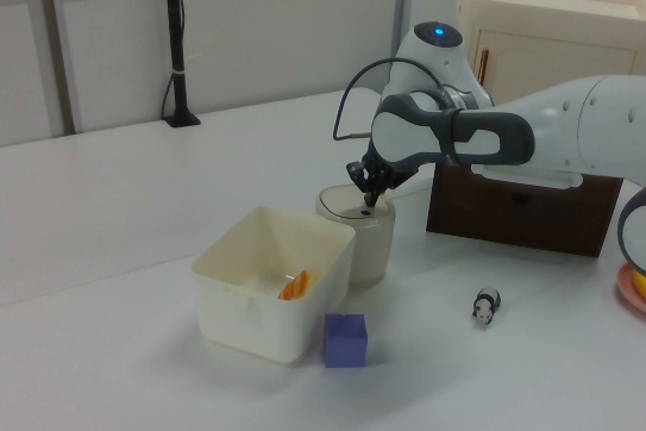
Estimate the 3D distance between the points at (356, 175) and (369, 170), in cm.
2.3
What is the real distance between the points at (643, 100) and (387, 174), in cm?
53.5
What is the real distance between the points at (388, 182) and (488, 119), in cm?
39.5
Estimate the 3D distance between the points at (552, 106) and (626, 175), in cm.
10.9
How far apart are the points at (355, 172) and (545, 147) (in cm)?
42.3
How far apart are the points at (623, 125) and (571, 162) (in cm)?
8.4
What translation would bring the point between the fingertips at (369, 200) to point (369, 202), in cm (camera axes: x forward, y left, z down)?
-1.5, 0.0, 0.5
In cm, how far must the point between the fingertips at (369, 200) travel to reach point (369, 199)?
1.8
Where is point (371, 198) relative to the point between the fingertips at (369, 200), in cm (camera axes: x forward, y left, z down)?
-2.5, -0.4, -0.2
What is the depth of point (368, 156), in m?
1.150
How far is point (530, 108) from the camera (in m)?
0.803
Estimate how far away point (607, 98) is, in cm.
74.7
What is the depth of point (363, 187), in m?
1.198
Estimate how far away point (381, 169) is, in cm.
116.2
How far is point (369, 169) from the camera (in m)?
1.165
